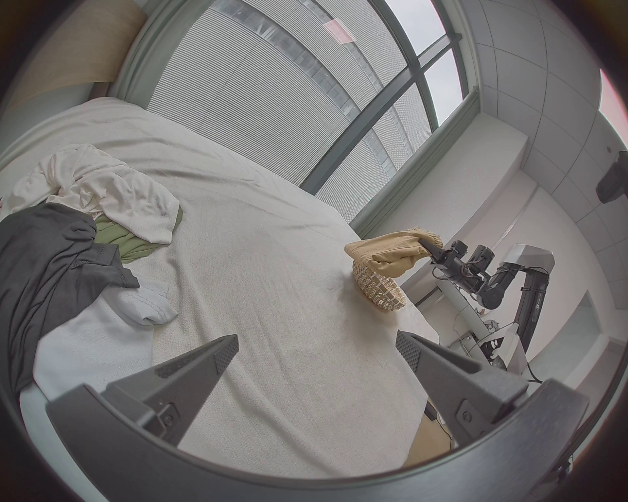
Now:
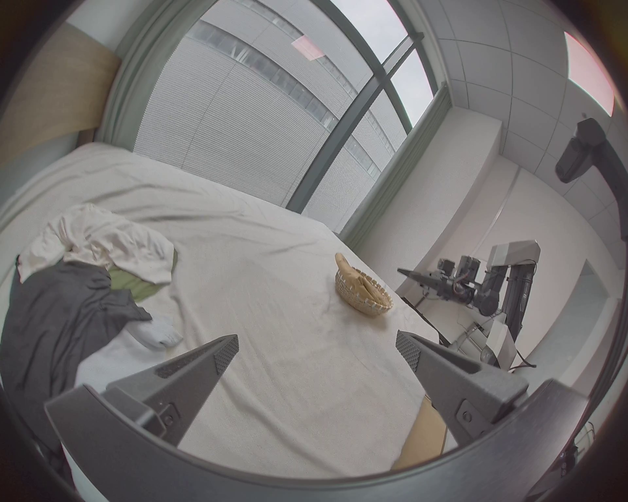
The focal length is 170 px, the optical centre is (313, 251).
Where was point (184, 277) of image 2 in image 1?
[187, 240]
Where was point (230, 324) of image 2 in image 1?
[238, 301]
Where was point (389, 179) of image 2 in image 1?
[408, 173]
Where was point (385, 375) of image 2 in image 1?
[396, 374]
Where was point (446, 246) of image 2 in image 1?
hidden
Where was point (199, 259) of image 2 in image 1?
[207, 222]
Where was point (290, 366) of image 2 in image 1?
[305, 358]
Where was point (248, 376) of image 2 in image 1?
[258, 370]
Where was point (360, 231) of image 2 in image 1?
[371, 222]
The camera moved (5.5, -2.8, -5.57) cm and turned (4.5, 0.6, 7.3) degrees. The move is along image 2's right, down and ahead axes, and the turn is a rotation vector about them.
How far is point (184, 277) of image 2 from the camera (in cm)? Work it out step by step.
Same point in image 1: (187, 240)
Lens distortion: too large to triangulate
Depth ≈ 31.5 cm
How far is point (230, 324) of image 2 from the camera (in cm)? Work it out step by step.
Same point in image 1: (238, 301)
Lens distortion: too large to triangulate
Depth ≈ 30.3 cm
